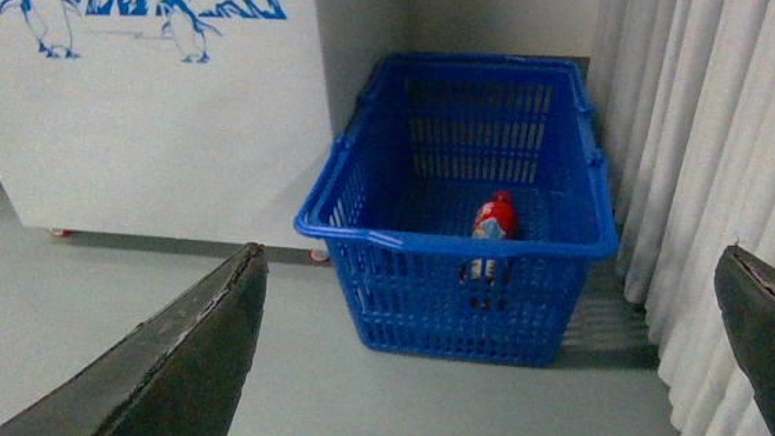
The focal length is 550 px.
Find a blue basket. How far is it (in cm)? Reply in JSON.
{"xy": [448, 129], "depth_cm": 96.8}
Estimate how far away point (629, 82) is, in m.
0.793
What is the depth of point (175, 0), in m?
0.634
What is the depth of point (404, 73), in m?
0.917
